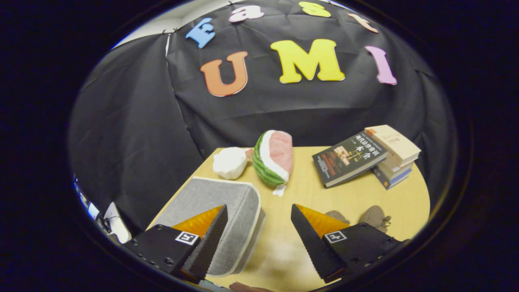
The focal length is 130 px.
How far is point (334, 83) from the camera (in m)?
0.527
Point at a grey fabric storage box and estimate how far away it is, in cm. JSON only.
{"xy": [206, 193], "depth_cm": 25.7}
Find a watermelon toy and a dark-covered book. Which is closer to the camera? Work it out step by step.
Watermelon toy: at (273, 148), depth ≈ 45.7 cm
Dark-covered book: at (350, 157), depth ≈ 38.7 cm
Depths: 38.7 < 45.7
Closer to the camera: dark-covered book
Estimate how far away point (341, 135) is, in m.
0.669
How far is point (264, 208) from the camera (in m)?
0.368
